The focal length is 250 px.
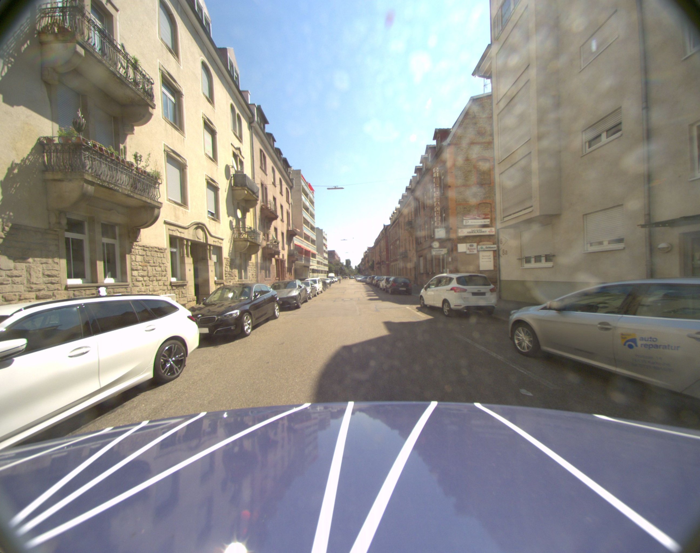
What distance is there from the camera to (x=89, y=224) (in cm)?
737

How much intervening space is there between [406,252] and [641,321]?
115 ft

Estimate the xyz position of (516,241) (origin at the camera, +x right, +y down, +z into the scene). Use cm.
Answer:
(783, -179, 1168)

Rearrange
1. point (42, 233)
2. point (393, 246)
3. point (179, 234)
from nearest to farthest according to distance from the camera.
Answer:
point (42, 233), point (179, 234), point (393, 246)

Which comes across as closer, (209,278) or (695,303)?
(695,303)

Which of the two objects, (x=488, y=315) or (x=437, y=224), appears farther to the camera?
(x=437, y=224)

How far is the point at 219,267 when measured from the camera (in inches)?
593

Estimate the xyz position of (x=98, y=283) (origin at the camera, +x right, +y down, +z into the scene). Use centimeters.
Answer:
(-770, 14, 749)

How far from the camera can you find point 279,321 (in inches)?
392

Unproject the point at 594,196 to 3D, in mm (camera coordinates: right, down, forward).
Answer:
(7687, -2621, 7762)

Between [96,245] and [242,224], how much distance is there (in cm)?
1183

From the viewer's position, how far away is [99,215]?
758 cm

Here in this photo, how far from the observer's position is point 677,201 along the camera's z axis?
18.9ft

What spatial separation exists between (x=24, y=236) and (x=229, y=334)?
17.1 ft

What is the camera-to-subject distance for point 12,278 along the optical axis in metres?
5.57

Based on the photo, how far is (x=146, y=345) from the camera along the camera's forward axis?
3.64 m

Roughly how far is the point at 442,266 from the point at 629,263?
1608 centimetres

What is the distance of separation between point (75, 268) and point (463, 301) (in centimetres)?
1206

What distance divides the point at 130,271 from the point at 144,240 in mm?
1377

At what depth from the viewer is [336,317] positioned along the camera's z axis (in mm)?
10024

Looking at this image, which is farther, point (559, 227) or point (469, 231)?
point (469, 231)

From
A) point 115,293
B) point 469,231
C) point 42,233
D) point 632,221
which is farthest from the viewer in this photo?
point 469,231

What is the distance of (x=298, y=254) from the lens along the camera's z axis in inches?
1386
